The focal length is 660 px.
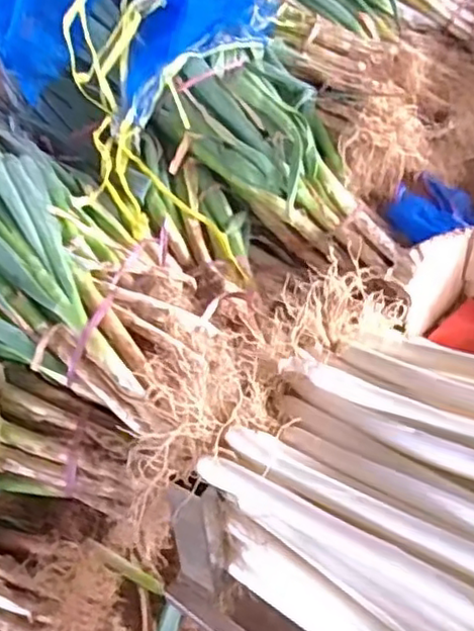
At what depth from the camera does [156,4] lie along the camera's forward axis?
1.319 metres

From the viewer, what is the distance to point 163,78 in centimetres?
128.5

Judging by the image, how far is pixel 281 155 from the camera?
1.270 m

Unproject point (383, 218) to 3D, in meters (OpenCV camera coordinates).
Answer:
(0.292, -0.192, 1.318)

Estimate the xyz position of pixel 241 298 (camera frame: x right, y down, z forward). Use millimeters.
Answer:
(7, -29, 1136)

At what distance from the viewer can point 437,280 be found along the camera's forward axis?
3.656 ft

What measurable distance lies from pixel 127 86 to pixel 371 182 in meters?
0.527

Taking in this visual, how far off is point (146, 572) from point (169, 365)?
11.23 inches

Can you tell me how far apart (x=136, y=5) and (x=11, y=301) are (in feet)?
2.259

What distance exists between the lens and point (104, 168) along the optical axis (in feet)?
4.347

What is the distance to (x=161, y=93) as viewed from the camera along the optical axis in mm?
1311

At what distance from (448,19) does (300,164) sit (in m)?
0.931

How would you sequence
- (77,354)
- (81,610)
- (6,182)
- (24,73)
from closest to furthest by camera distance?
(81,610)
(77,354)
(6,182)
(24,73)

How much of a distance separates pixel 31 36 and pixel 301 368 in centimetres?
120.7

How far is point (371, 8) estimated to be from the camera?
5.908ft

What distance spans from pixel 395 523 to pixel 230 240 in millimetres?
872

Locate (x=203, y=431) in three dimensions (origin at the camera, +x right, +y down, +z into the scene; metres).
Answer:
(-0.028, 0.096, 0.548)

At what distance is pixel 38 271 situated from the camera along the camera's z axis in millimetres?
1002

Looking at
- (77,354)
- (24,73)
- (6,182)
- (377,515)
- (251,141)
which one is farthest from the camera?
(24,73)

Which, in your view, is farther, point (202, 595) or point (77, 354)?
point (77, 354)

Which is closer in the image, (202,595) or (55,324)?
(202,595)

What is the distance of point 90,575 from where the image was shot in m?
0.871

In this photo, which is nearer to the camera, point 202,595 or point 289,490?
point 289,490
